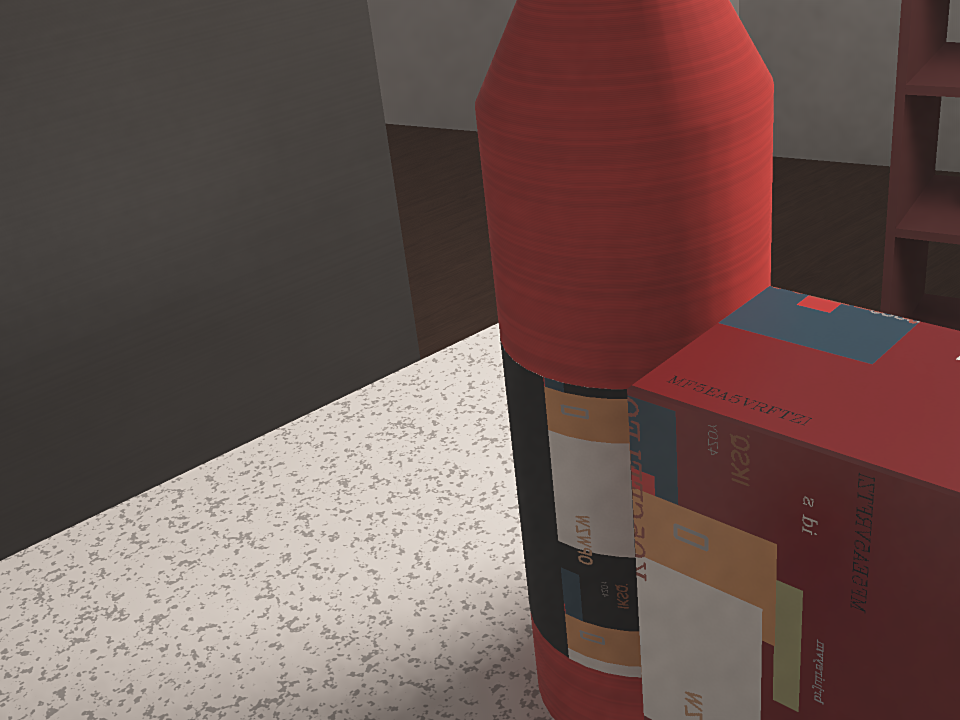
What is the distance between the camera and point <310, 506>?
Answer:
Roughly 573 mm
What is the distance between the camera and point <845, 441>?
Answer:
Roughly 232 mm
What is the distance between the camera and point <575, 403>?
Answer:
Roughly 346 mm
What is the distance between the camera and point <242, 493>?
Answer:
Roughly 590 mm
